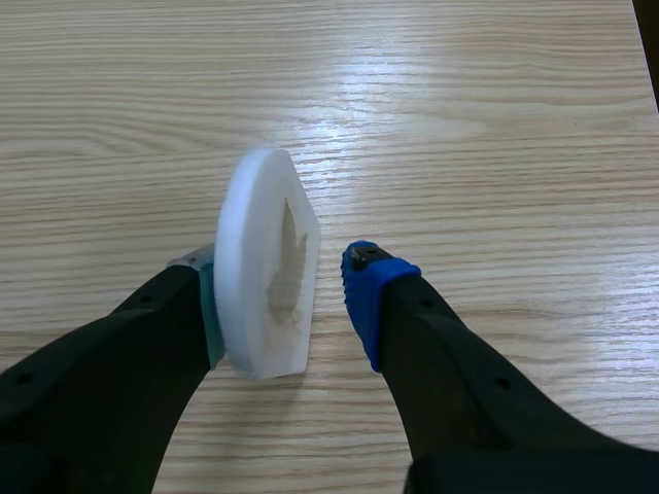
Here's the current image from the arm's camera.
**Question:** What's the z-distance of the surface at column 491, row 226 from the camera?
**Answer:** 0.188 m.

**Question:** Guess how far the surface at column 159, row 317 is from the lens.
**Answer:** 0.085 m.

**Question:** Give me the range from the camera to the surface at column 335, row 39.
**Answer:** 0.207 m.

**Question:** Who is nearer to the camera, the surface at column 324, row 262 or the surface at column 590, row 47?
**Answer:** The surface at column 324, row 262.

**Question:** Need depth of the surface at column 593, row 407 from the camera.
**Answer:** 0.172 m.

**Question:** camera to the surface at column 327, row 425 distance pls
**Answer:** 0.168 m.

**Question:** Now find how far the surface at column 590, row 47 is from the surface at column 324, row 262.
**Answer:** 0.182 m.

**Question:** Give an estimate of the distance between the surface at column 159, row 317 and the surface at column 335, row 39.
**Answer:** 0.176 m.

